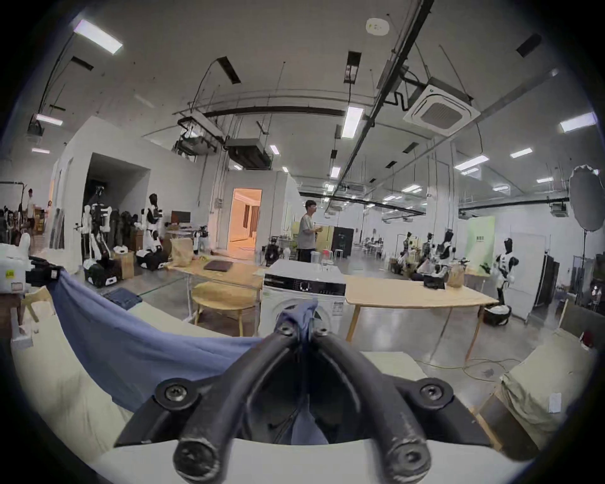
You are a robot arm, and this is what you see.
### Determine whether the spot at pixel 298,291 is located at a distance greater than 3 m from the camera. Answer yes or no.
no

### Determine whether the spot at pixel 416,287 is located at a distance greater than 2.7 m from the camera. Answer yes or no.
no

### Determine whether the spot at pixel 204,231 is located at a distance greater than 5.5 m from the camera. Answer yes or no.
no

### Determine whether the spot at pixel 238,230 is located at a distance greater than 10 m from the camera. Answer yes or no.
no

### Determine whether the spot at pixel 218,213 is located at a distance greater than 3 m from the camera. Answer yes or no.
yes

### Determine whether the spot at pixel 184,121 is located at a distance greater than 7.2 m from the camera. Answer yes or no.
no

